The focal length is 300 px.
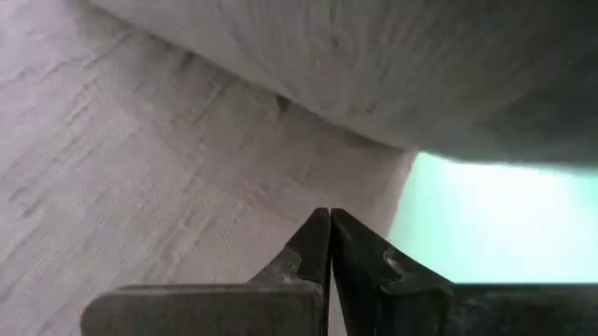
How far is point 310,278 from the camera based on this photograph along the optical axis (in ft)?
0.196

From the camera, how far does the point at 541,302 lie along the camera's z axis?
0.035 metres

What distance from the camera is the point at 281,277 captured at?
0.060 meters

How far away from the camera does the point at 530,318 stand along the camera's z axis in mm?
36

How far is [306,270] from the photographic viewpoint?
0.063 meters

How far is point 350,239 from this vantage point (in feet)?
0.262

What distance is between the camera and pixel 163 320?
36mm

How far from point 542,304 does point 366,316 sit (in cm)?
3.7

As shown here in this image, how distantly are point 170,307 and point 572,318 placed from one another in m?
0.048

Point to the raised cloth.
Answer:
(355, 64)

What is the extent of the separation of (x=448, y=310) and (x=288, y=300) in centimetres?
1.9

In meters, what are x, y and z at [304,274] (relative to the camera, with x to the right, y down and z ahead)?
(0.001, 0.021, 0.061)

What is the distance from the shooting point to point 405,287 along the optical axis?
0.183ft

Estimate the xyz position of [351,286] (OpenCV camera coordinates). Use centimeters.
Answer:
(1.3, 2.9, 7.7)
